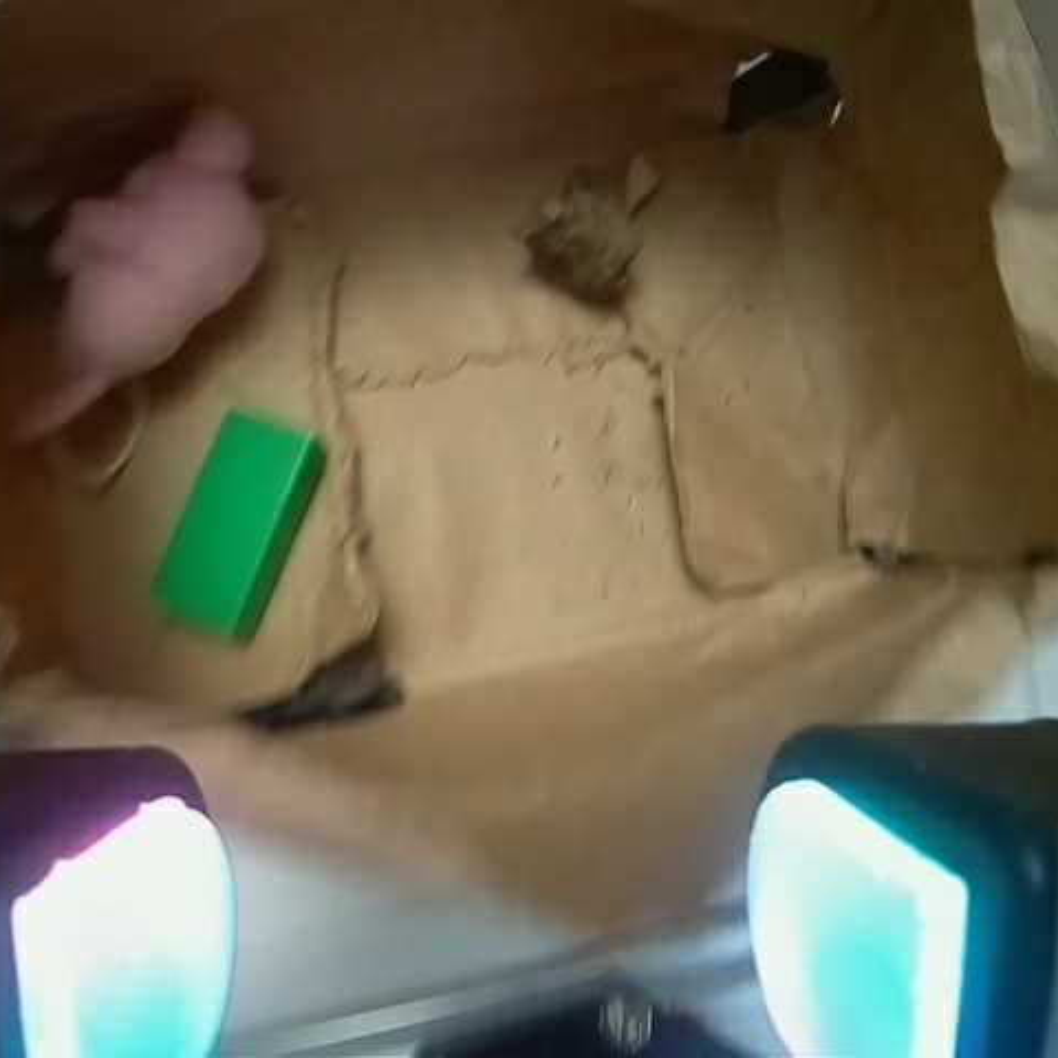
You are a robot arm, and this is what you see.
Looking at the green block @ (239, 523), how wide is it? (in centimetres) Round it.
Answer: 3 cm
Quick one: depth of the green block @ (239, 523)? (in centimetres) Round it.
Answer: The depth is 21 cm.
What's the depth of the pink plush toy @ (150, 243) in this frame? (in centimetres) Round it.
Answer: 20 cm.
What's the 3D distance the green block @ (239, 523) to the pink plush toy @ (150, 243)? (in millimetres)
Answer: Roughly 84 mm in a straight line.
